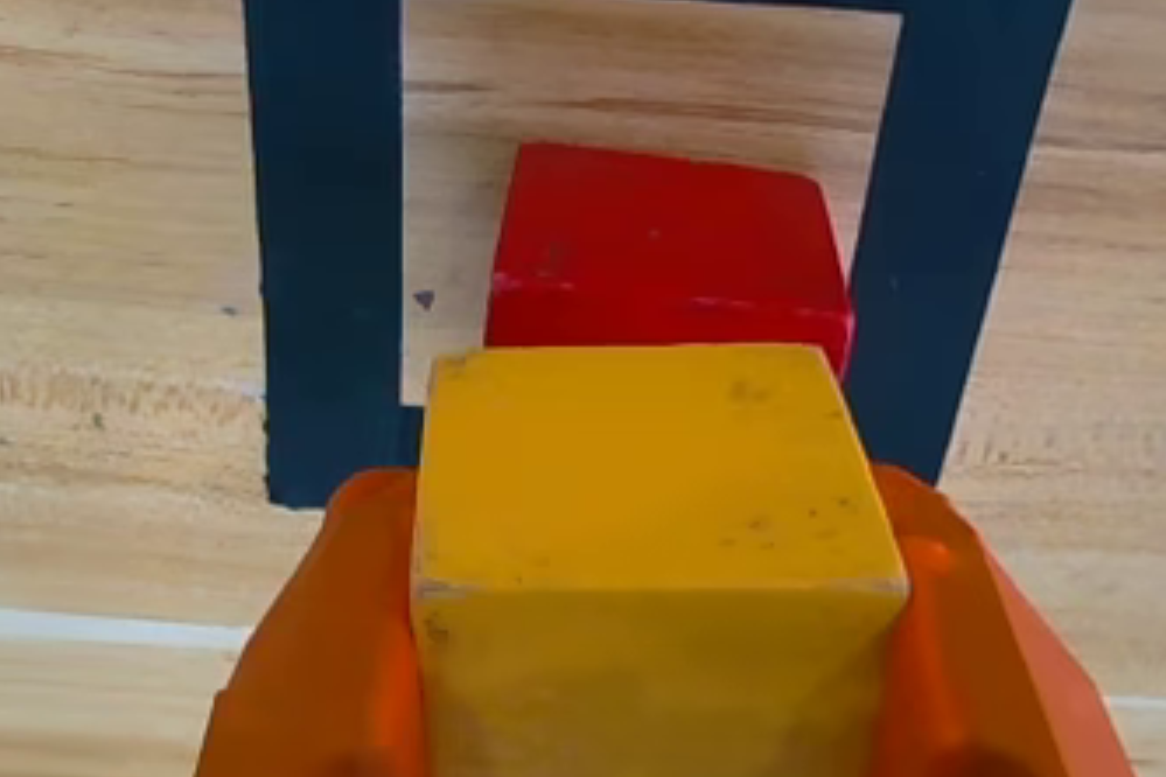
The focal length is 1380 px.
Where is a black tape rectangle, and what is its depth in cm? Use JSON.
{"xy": [327, 134], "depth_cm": 18.1}
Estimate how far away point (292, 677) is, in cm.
11.1
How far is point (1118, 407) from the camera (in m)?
0.200
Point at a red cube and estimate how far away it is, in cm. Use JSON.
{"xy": [667, 253], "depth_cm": 15.6}
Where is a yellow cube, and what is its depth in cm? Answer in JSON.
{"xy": [649, 568], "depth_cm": 11.9}
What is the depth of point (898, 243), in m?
0.186
